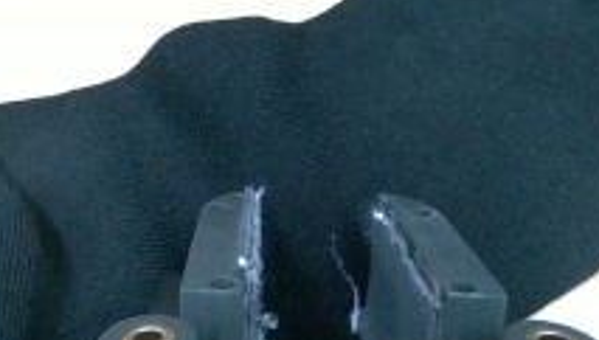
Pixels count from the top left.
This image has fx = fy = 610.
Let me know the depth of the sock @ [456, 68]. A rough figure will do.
~14 centimetres.
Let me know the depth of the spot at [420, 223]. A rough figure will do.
~9 centimetres.
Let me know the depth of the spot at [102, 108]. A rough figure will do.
~12 centimetres.
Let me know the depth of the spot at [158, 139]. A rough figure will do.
~12 centimetres.
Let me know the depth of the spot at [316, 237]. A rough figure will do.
~11 centimetres.
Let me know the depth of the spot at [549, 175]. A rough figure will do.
~12 centimetres.
